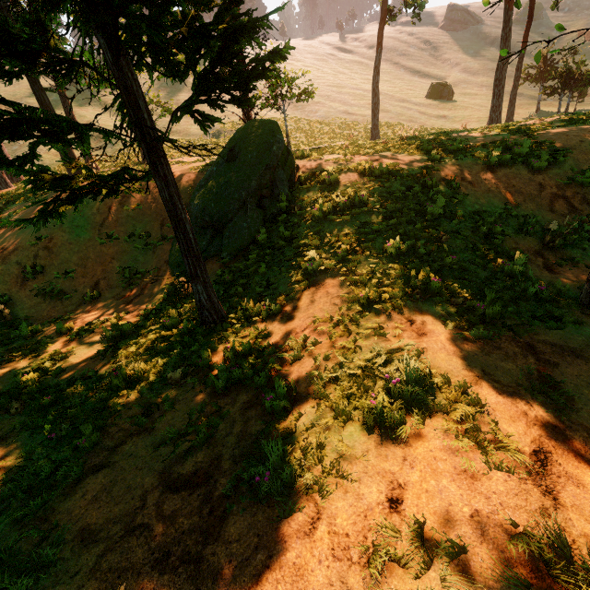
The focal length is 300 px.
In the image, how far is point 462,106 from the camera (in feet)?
133

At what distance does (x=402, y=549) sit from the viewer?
7.69ft

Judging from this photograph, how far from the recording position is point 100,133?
4730mm

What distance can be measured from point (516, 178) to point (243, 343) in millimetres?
10655

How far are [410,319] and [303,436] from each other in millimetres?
3154

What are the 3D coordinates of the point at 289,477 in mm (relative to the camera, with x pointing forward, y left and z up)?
(3277, 67, -2023)

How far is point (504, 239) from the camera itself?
850 centimetres

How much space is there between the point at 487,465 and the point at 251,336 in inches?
188

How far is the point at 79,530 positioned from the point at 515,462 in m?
4.82

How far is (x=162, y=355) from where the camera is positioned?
21.7 ft

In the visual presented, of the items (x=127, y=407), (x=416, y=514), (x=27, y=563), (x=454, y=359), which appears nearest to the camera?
(x=416, y=514)

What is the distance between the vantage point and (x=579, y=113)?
14.3 meters

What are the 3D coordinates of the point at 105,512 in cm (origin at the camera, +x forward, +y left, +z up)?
(349, 224, -257)

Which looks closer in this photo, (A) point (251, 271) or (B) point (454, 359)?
(B) point (454, 359)

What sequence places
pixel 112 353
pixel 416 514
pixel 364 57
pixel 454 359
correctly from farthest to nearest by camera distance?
1. pixel 364 57
2. pixel 112 353
3. pixel 454 359
4. pixel 416 514

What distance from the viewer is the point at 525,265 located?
7305 mm

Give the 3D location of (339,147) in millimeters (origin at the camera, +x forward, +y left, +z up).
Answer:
(16156, -2449, 8053)

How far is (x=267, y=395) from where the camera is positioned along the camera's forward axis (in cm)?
462

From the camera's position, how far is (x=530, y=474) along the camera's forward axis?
292 cm

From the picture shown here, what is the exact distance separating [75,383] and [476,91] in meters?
76.8

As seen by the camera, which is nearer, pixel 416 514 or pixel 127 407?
pixel 416 514

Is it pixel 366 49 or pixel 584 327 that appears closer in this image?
pixel 584 327

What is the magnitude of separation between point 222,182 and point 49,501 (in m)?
9.69
